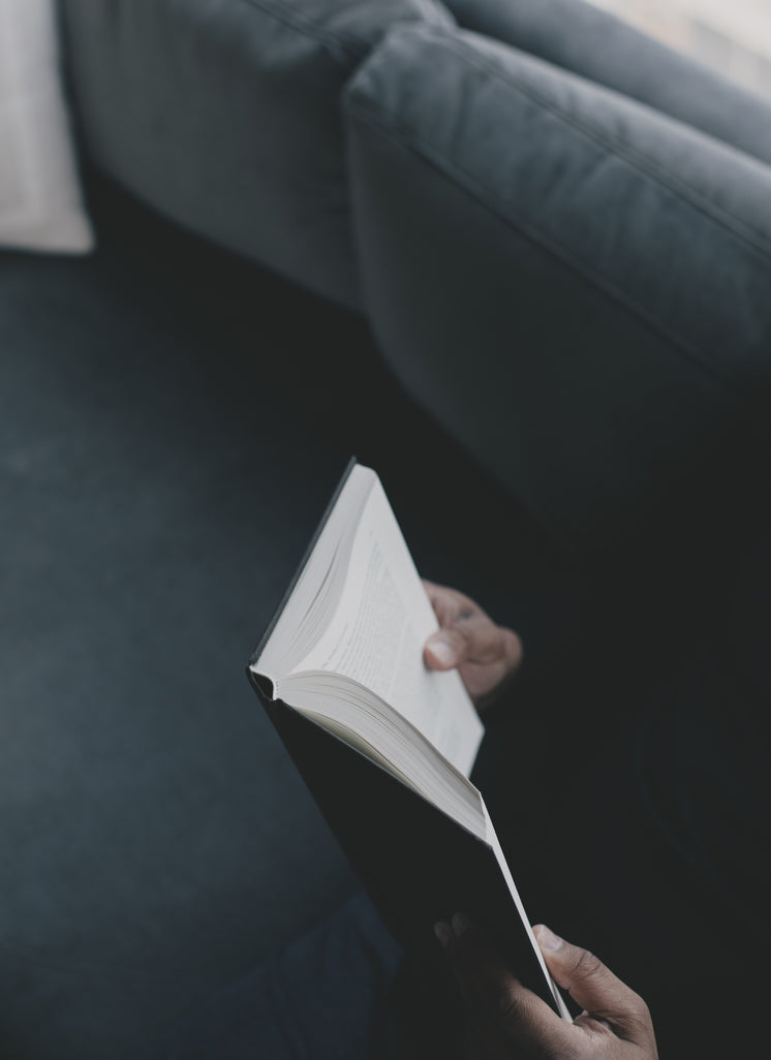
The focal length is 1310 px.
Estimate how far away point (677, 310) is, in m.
0.726
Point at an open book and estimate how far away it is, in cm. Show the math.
Position in the image: (389, 733)
Edges: (320, 525), (566, 1017)
Size in the image = sqrt((566 - 320)^2 + (1017 - 525)^2) = 550 px
Physical size: about 24.0 cm
Depth = focal length * physical size / size in the image = 1310 * 24.0 / 550 = 57.2 cm
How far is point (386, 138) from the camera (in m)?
0.819
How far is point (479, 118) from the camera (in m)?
0.791
